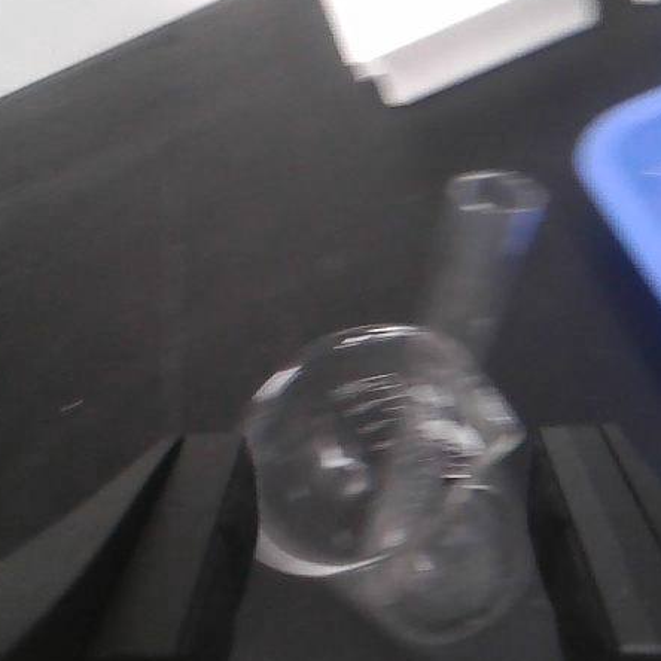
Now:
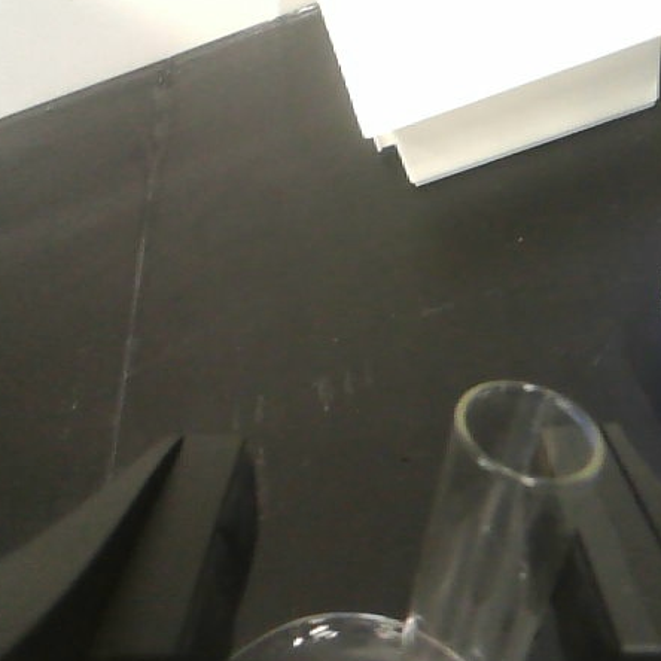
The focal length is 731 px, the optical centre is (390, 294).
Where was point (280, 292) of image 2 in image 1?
[293, 199]
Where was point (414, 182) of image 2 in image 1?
[404, 101]
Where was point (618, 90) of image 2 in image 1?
[562, 11]
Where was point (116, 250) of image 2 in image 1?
[152, 181]
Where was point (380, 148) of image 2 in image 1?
[370, 78]
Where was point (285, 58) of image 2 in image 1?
[283, 10]
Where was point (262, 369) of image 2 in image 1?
[283, 257]
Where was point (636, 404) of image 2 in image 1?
[573, 249]
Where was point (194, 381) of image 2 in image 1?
[228, 272]
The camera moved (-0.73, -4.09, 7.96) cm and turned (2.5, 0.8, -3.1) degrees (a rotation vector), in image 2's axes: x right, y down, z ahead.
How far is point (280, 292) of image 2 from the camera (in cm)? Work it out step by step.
Match in image 1: (293, 199)
Lens distortion: small
With the camera's turn undone = (293, 199) rotated by (-2.5, -0.8, 3.1) degrees = (288, 226)
Shift in y = 226 - 292 = -66 px
Pixels from centre = 226 - 294 = -68 px
Depth = (focal length * move down - pixels from centre * move ahead) / shift = (731 * (-4.09) - (-68) * 7.96) / (-66) = (-2989.79 - (-541.28)) / (-66) = -2448.51 / (-66) = 37.1 cm
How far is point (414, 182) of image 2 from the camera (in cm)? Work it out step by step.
Match in image 1: (404, 101)
Lens distortion: small
With the camera's turn undone = (404, 101) rotated by (-2.5, -0.8, 3.1) degrees = (403, 136)
Shift in y = 136 - 182 = -46 px
Pixels from centre = 136 - 294 = -158 px
Depth = (focal length * move down - pixels from centre * move ahead) / shift = (731 * (-4.09) - (-158) * 7.96) / (-46) = (-2989.79 - (-1257.68)) / (-46) = -1732.11 / (-46) = 37.7 cm
